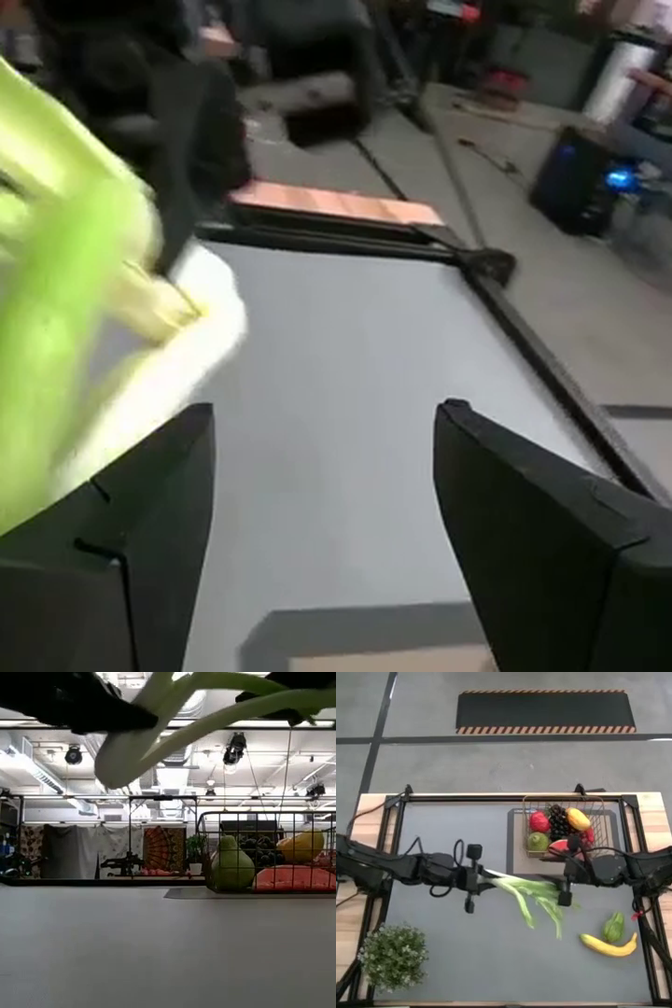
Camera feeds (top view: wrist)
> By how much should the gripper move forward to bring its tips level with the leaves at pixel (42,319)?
24 millimetres.
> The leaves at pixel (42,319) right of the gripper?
Nope.
